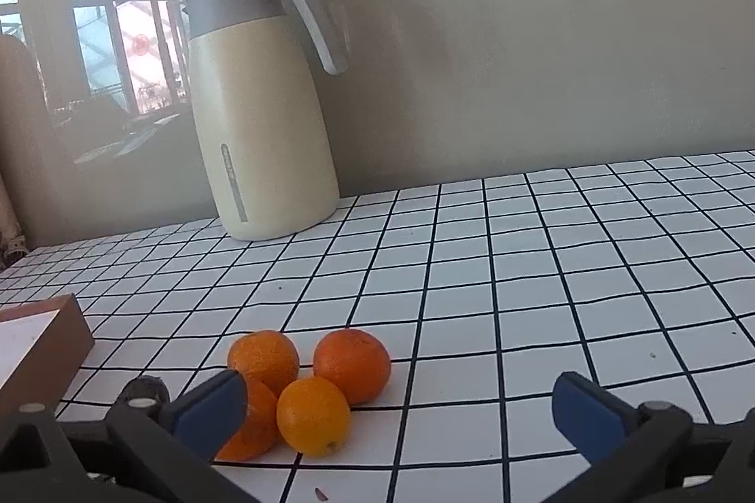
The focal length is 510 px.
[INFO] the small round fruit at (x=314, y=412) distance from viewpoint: 210 mm
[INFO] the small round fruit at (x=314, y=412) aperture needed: 33 mm
